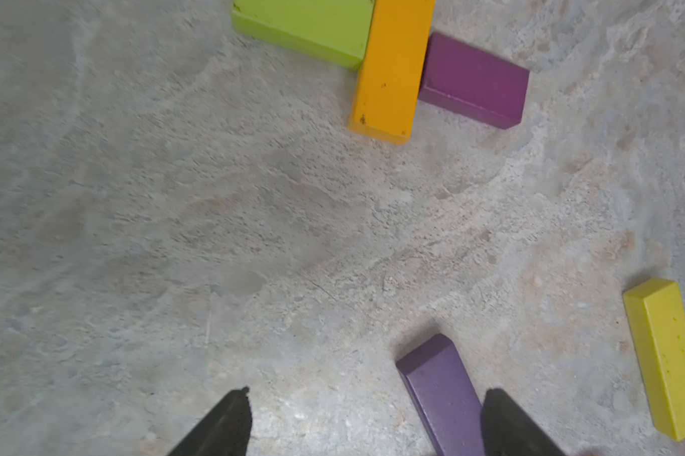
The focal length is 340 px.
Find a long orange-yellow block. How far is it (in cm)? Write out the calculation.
Position in the image: (396, 38)
Opposite edges: (369, 33), (427, 44)
Size in the image = √((427 - 369)² + (44 - 33)²) = 59 px
Real size ≈ 2.9 cm
Depth = focal length × real size / size in the image = 340 × 2.9 / 59 = 16.7 cm
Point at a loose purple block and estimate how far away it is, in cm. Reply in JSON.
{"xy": [442, 404], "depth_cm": 16.2}
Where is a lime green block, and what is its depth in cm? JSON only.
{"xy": [300, 13], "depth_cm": 14.9}
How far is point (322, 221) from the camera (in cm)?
16.3
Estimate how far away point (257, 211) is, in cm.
15.5
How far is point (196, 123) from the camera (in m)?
0.150
